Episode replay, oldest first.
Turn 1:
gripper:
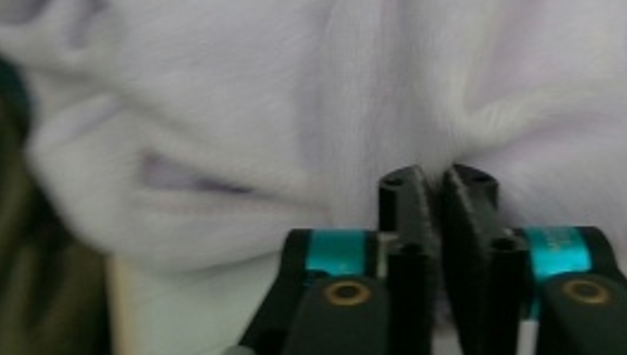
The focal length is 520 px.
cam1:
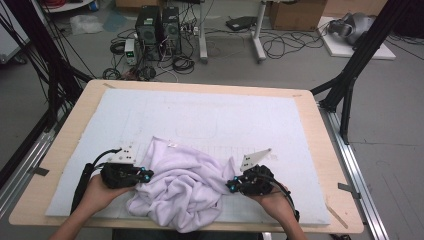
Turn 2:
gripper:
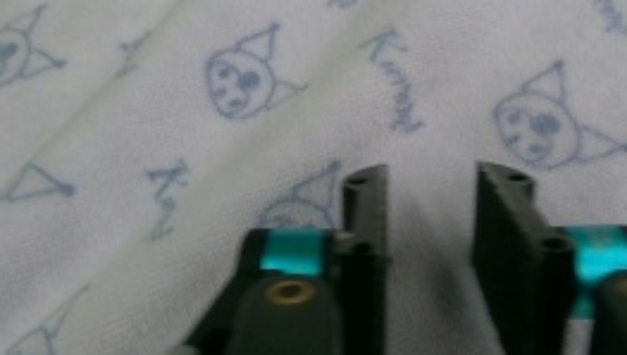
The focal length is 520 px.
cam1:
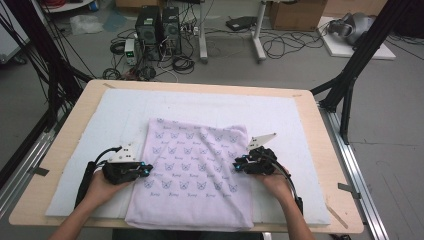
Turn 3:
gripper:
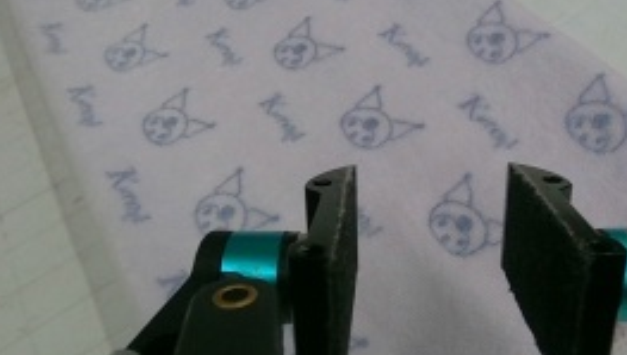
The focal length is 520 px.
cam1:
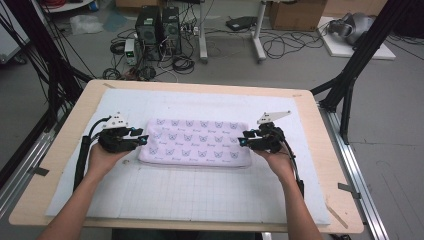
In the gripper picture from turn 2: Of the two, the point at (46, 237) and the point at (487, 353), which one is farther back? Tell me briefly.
The point at (46, 237) is more distant.
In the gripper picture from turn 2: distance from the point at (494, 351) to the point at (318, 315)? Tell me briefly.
43 millimetres or so.
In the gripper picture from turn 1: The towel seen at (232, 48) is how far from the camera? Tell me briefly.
I'd say 148 millimetres.
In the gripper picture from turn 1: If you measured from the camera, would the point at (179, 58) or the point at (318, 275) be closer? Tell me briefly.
The point at (318, 275), I think.
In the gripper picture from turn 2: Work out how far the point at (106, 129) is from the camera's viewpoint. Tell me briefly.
I'd estimate 147 millimetres.
